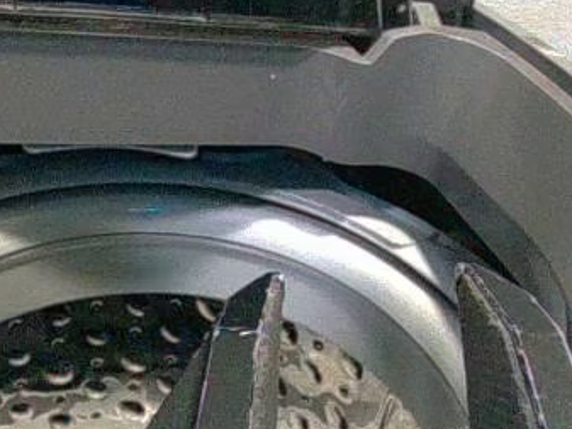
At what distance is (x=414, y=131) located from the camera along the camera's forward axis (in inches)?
15.98

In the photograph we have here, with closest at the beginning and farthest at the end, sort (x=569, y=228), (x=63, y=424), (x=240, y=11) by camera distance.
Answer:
(x=569, y=228) < (x=240, y=11) < (x=63, y=424)

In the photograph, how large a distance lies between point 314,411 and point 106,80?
0.998 ft

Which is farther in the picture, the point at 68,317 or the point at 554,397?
the point at 68,317

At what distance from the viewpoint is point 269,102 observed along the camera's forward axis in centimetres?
39.6

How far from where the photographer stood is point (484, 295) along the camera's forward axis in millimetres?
95

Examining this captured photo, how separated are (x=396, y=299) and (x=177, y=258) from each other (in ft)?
0.485

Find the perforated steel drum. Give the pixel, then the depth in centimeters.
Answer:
(77, 385), 50.5 centimeters

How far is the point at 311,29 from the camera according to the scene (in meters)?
0.388

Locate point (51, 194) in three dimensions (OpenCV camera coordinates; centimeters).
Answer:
(-14.6, -1.3, 43.0)

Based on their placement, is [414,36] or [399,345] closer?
[414,36]

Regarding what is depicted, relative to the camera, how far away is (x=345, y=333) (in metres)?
0.471

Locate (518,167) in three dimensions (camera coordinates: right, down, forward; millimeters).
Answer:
(119, -24, 353)

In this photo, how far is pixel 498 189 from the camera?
14.45 inches

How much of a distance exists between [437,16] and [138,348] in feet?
1.010

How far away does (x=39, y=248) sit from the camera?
1.445 ft

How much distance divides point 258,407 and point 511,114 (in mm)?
311

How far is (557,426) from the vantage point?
7.3 cm
